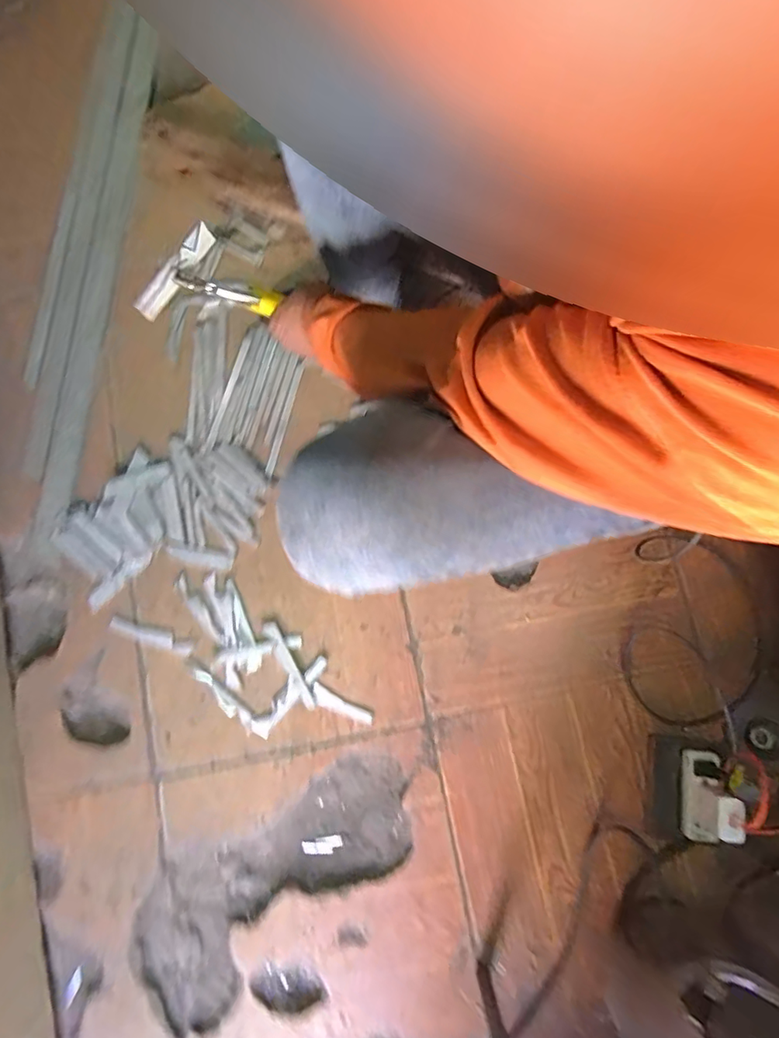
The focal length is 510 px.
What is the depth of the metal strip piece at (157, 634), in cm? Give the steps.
Edge pixels: (110, 624), (194, 650)
Actual size ≈ 12.9 cm
Size in pixels = √((194 − 110)² + (650 − 624)²) = 88 px
Distance = focal length × actual size / size in pixels = 510 × 12.9 / 88 = 74.8 cm
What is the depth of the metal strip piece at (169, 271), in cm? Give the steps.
Edge pixels: (209, 229), (142, 316)
Actual size ≈ 13.3 cm
Size in pixels = √((209 − 142)² + (316 − 229)²) = 110 px
Distance = focal length × actual size / size in pixels = 510 × 13.3 / 110 = 61.7 cm
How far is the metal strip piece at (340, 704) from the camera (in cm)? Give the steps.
Edge pixels: (312, 689), (372, 723)
Actual size ≈ 9.9 cm
Size in pixels = √((372 − 312)² + (723 − 689)²) = 69 px
Distance = focal length × actual size / size in pixels = 510 × 9.9 / 69 = 73.2 cm
